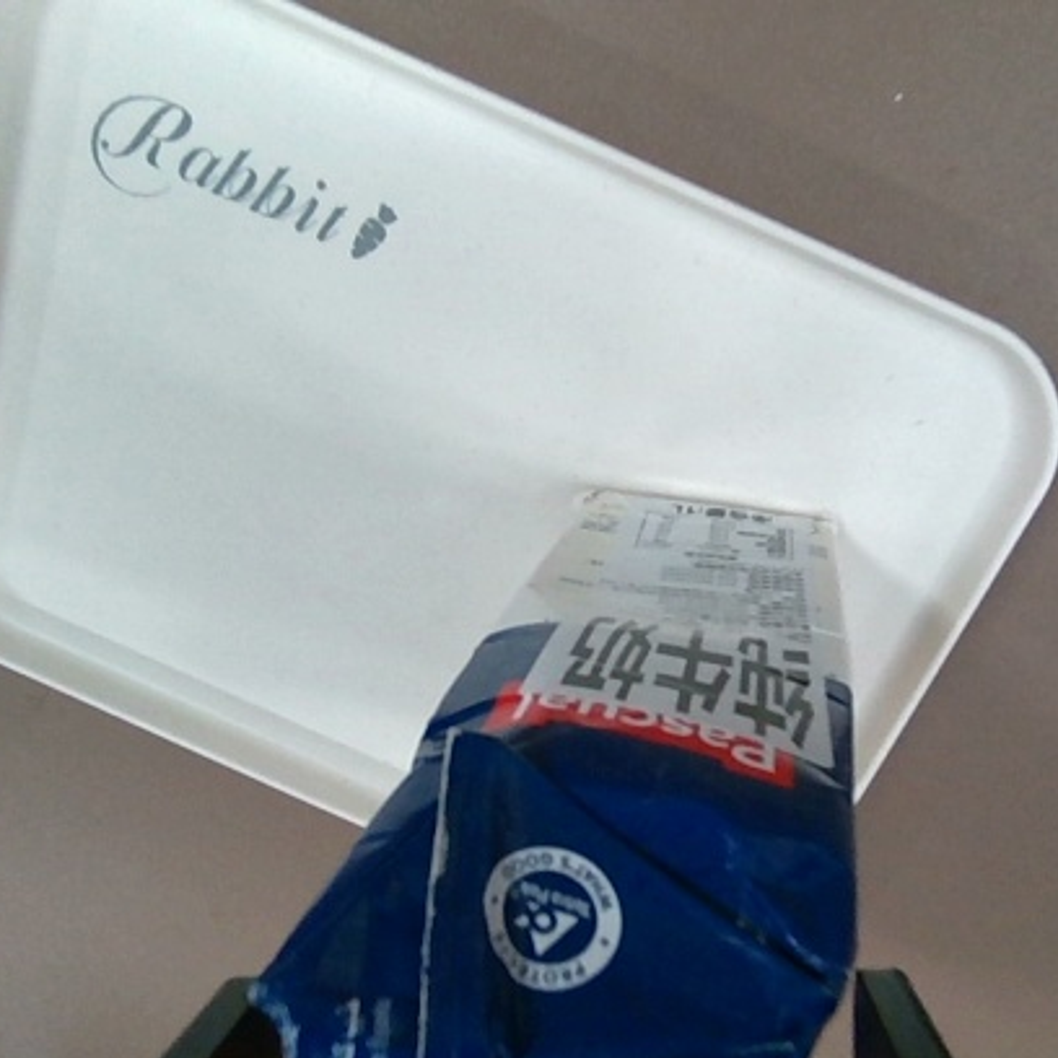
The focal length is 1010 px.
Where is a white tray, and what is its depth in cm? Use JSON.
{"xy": [245, 468], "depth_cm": 30.2}
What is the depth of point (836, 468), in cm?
27.7
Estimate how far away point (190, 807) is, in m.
0.353
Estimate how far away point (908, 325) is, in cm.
26.1
